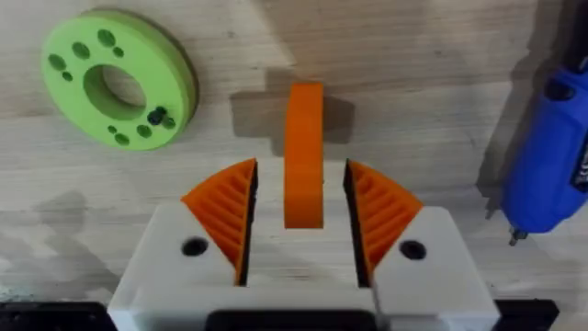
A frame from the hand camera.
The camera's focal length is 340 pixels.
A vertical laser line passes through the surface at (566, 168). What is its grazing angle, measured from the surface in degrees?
72°

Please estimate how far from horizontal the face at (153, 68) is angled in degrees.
1°

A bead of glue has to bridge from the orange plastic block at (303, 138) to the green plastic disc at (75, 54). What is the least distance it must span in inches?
2.4 inches

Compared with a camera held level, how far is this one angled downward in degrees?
53°

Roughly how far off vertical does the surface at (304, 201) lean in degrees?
68°

